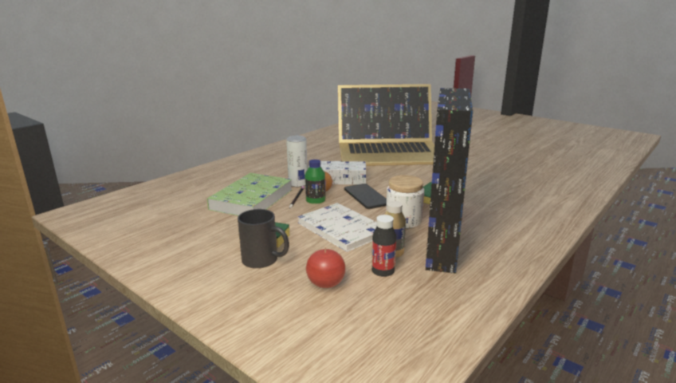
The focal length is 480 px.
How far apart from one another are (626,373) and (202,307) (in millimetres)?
1667

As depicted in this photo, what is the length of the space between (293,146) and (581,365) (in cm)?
139.6

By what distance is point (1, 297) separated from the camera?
1.523 meters

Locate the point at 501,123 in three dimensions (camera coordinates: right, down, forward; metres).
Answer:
(0.657, -0.275, 1.930)

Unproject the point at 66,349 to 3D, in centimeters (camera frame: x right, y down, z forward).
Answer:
(-86.6, 50.2, 152.7)

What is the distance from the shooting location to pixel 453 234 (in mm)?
876

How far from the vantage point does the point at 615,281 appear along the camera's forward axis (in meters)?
2.316

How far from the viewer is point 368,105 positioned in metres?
1.658

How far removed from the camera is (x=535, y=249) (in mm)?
989

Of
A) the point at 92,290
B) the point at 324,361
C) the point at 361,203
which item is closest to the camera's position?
the point at 324,361

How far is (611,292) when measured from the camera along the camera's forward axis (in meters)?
2.230

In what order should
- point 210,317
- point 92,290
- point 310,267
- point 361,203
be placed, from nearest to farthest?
point 210,317 → point 310,267 → point 361,203 → point 92,290

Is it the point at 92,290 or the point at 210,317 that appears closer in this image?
the point at 210,317

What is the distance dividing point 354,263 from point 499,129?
114.0 cm

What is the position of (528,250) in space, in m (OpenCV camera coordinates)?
(0.392, 0.122, 0.983)

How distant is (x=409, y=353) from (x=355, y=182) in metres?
0.673

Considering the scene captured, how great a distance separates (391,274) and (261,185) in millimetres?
484

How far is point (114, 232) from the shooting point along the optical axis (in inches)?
42.09

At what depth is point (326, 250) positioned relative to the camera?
2.806 ft

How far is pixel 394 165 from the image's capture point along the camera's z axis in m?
1.469

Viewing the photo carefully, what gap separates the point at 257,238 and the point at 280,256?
60 millimetres

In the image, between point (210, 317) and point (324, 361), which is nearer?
point (324, 361)
